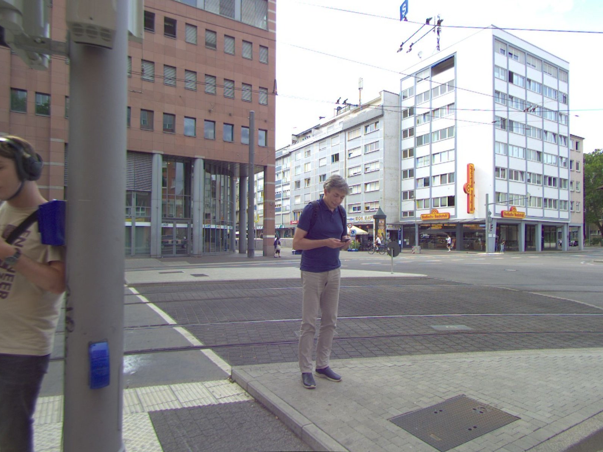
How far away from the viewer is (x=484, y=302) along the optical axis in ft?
27.4

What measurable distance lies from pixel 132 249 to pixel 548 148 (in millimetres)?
50994

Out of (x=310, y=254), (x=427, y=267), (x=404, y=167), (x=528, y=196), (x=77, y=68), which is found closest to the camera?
(x=77, y=68)

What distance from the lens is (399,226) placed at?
177 feet

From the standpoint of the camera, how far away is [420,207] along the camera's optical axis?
50.4 metres

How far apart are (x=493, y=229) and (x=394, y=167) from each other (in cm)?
1629

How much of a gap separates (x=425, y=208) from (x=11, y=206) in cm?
5115

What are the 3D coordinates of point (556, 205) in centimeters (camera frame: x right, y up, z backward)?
(3414, 262, -4924)

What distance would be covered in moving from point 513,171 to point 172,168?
3853cm

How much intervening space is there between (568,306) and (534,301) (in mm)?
661

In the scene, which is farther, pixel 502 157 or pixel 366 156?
pixel 366 156

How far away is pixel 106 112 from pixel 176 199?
28.9 meters

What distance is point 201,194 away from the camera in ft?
91.4

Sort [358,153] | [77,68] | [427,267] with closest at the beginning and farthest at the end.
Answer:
[77,68]
[427,267]
[358,153]

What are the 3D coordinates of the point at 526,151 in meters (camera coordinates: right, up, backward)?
(28.41, 9.09, -46.58)

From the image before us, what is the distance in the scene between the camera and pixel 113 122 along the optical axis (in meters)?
1.78

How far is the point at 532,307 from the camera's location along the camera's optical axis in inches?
309

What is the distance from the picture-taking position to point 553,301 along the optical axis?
853 cm

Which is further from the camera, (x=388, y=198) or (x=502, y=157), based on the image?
(x=388, y=198)

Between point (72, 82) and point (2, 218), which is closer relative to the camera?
point (72, 82)

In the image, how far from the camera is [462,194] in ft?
147

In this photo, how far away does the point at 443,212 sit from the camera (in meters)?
46.8

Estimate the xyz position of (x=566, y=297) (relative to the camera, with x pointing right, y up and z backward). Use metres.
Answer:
(6.48, -1.69, -8.97)
